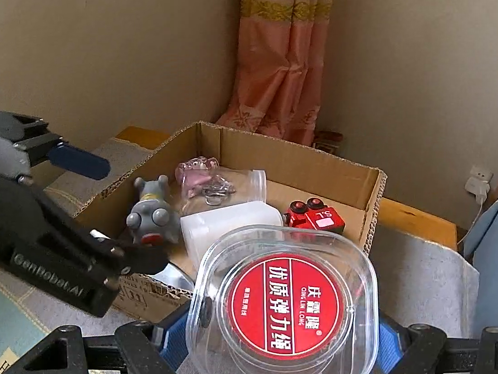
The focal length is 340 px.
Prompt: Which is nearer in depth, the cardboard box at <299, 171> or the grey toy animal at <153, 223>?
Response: The grey toy animal.

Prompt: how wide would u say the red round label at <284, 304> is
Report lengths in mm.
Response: 38 mm.

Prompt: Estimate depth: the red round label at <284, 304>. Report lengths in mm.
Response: 111 mm.

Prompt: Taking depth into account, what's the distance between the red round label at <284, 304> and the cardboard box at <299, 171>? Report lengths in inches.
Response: 13 in.

